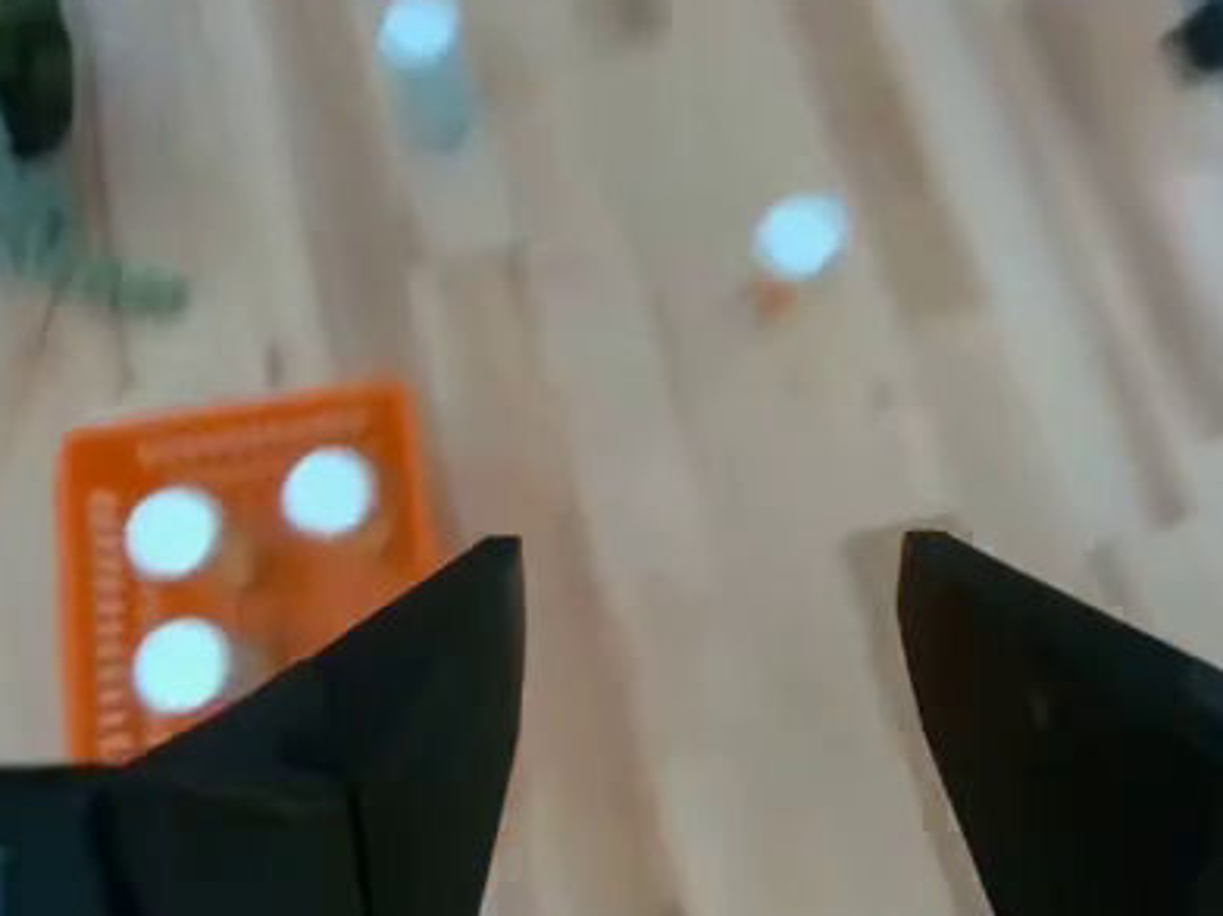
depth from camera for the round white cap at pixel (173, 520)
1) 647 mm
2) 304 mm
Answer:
2
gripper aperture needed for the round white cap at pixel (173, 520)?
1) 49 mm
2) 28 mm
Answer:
2
